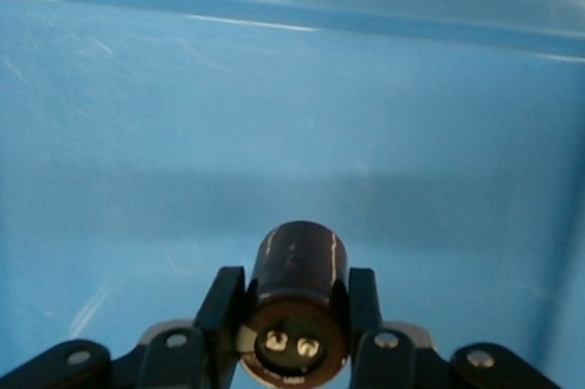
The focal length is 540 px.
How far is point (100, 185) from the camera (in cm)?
23.7
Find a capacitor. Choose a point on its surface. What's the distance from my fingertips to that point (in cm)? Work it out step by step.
Where the fingertips would meet: at (294, 319), depth ≈ 16.4 cm
Capacitor: at (293, 332), depth ≈ 13.8 cm
Forward = object depth - fingertip depth = 13.8 - 16.4 = -2.6 cm
Right of the fingertips ≈ 0.1 cm
Down from the fingertips ≈ -0.6 cm
Total distance = √(forward² + right² + down²) = √((-2.6)² + 0.1² + (-0.6)²) = 2.7 cm
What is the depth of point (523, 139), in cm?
22.4
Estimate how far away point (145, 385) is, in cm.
9.7
